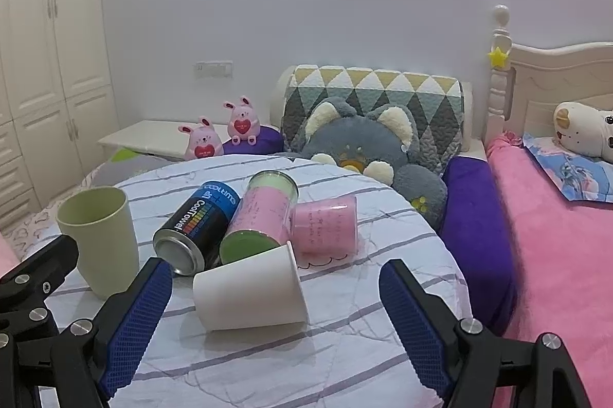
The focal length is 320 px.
**Question:** nearer the camera? the pink-labelled can at <324, 228> or the white cup at <255, 291>
[a] the pink-labelled can [b] the white cup
**Answer:** [b]

**Question:** What gripper opening do I need for the pink-labelled can at <324, 228>?
[a] 0.033 metres [b] 0.067 metres [c] 0.016 metres [d] 0.137 metres
**Answer:** [b]

**Question:** how far is the green cup at <92, 226> from the white cup at <255, 291> in real life
[a] 0.100 metres [b] 0.228 metres [c] 0.151 metres [d] 0.344 metres
**Answer:** [c]

**Question:** How far from the camera would you say the green cup at <92, 226> is?
[a] 0.243 metres [b] 0.166 metres [c] 0.114 metres
**Answer:** [a]

